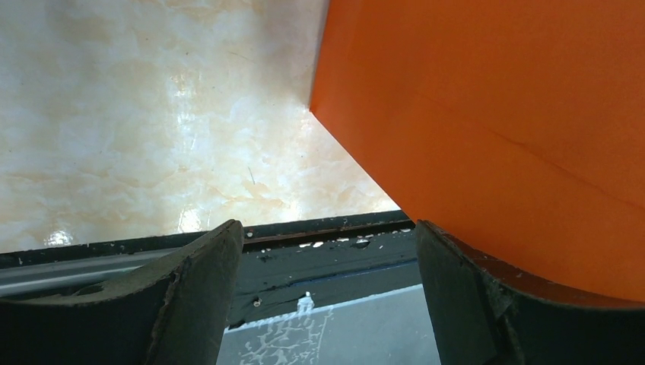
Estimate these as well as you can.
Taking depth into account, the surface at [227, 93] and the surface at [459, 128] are 0.18 m apart.
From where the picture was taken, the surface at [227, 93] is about 0.25 m away.
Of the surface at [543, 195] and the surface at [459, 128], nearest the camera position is the surface at [543, 195].
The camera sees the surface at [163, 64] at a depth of 0.22 m.
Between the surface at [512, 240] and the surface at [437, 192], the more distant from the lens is the surface at [437, 192].
